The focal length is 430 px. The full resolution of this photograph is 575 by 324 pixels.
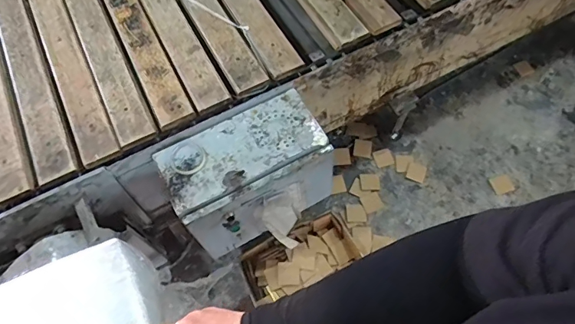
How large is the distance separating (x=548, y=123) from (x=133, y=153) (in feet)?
5.053

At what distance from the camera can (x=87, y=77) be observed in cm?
113.6

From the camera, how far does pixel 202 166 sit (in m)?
1.056

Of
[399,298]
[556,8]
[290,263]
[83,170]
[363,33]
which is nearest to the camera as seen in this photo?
[399,298]

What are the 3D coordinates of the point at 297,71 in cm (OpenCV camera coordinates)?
(2.5, -23.8, 113.5)

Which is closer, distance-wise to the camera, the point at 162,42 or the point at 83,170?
the point at 83,170

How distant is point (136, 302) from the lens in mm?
781

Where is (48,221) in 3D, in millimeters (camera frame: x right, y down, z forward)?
(-599, 149, 1085)

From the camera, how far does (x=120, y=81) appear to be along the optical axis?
3.703 ft

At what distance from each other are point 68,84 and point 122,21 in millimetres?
242

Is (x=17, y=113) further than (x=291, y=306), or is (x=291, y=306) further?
(x=17, y=113)

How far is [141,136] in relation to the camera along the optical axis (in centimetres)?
104.2

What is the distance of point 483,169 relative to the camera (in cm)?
160.2

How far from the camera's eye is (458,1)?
4.031 feet

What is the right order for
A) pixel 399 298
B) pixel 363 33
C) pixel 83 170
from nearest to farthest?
pixel 399 298
pixel 83 170
pixel 363 33

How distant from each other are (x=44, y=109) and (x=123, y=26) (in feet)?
1.042

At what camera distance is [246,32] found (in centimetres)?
118.9

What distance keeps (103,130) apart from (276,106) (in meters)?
0.431

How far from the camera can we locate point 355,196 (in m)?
1.574

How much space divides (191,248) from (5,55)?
0.793 metres

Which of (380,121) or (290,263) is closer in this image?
(290,263)

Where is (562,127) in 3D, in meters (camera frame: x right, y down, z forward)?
(1.065, -0.132, 1.676)

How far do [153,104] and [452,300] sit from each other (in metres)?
0.895
